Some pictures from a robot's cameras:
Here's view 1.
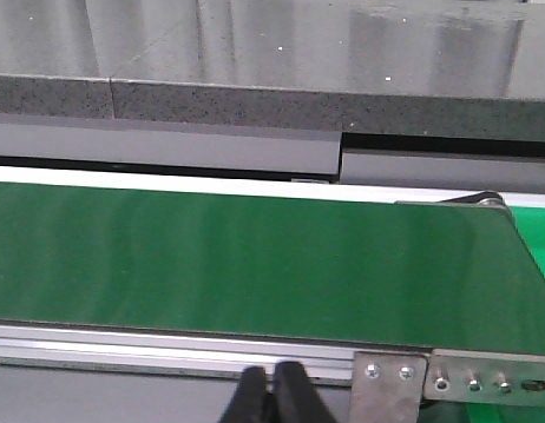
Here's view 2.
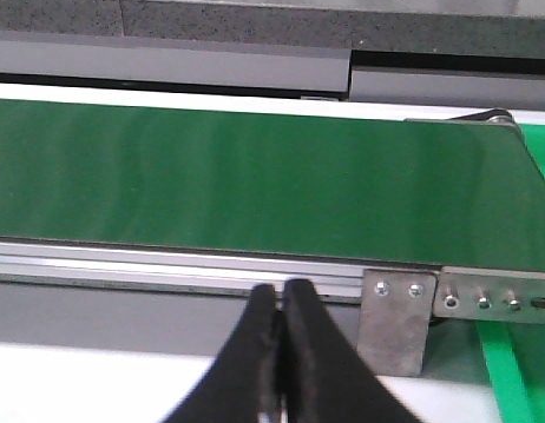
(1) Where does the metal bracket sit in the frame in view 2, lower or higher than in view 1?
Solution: Higher.
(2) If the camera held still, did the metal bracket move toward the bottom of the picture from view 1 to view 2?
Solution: No.
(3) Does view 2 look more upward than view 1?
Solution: No.
